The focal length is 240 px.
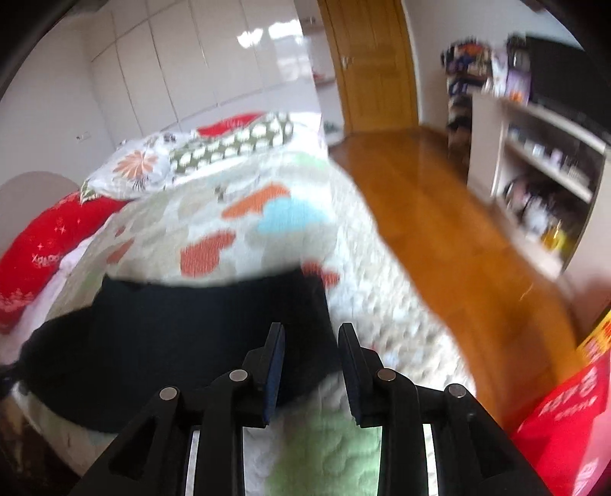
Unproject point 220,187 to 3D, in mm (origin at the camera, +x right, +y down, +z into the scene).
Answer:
(-191, -183, 472)

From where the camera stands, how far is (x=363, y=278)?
0.827 ft

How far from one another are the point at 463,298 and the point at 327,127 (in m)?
2.33

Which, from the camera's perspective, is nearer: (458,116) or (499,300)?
(499,300)

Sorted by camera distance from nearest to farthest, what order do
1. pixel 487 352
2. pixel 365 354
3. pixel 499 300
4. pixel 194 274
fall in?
pixel 365 354
pixel 194 274
pixel 487 352
pixel 499 300

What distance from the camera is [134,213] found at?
0.53m

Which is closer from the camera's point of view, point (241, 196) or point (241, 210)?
point (241, 210)

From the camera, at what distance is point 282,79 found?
1.54 m

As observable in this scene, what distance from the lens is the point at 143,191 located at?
0.64 meters

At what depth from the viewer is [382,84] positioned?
6.672ft

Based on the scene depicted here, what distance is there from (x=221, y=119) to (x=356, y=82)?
1.60m

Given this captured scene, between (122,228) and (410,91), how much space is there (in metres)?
3.17

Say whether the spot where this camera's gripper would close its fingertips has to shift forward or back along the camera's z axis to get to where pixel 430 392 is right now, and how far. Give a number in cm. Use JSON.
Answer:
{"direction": "back", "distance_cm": 6.3}

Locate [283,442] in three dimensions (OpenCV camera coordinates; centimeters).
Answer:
(-1.5, 11.3, 12.4)

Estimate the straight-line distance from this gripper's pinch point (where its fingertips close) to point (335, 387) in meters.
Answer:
0.06

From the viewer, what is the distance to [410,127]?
242.4 cm

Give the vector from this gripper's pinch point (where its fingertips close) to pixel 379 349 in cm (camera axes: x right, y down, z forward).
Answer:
(5.7, 2.8, 4.8)

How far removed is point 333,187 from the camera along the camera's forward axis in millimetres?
443

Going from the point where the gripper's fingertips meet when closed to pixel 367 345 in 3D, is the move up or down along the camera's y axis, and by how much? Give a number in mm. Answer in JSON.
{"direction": "down", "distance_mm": 25}

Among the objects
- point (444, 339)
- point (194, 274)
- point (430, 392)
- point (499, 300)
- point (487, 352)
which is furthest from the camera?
point (499, 300)

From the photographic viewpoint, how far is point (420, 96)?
81.95 inches

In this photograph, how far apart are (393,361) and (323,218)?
21.8 centimetres

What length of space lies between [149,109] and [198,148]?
1852mm

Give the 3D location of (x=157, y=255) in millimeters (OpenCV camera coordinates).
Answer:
(-251, -24, 339)

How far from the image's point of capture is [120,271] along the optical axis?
1.127ft

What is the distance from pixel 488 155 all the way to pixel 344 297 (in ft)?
4.53

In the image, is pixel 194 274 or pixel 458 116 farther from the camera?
pixel 458 116
